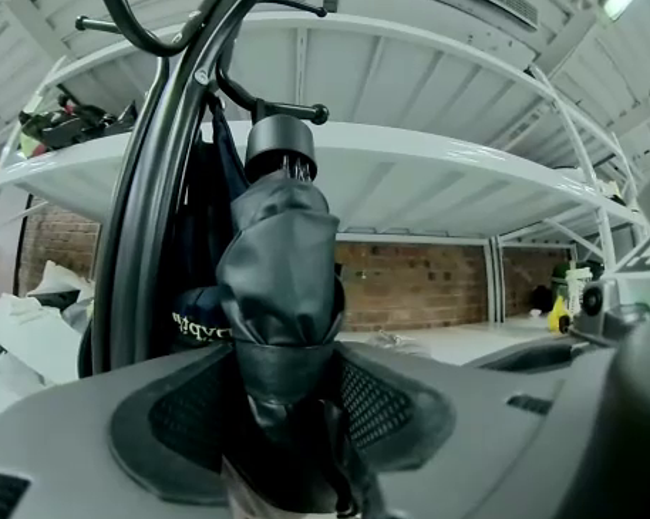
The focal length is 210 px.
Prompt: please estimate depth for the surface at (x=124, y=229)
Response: Looks like 3.5 in.

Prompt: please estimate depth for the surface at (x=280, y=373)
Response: Looks like 3.6 in.

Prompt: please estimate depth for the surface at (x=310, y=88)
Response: Looks like 23.9 in.

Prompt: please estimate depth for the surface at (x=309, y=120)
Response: Looks like 7.5 in.

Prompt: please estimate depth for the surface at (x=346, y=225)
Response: Looks like 33.2 in.

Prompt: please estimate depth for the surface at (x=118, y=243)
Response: Looks like 3.5 in.

